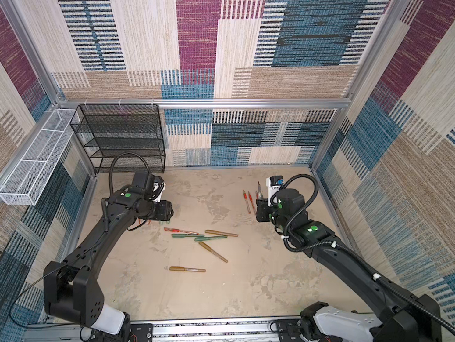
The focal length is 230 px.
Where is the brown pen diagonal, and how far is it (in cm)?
(210, 249), 92.8 cm
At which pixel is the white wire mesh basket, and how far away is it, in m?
(22, 186), 0.710 m
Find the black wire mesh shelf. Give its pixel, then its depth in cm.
(116, 138), 111.7 cm
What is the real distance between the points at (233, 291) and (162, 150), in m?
0.69
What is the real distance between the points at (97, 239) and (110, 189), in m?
0.22
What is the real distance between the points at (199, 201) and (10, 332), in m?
0.80
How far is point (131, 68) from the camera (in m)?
0.86
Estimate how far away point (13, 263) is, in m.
0.73
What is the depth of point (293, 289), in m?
0.84
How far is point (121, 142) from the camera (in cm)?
112.9
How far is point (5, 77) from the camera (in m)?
0.70
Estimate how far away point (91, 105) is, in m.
0.93
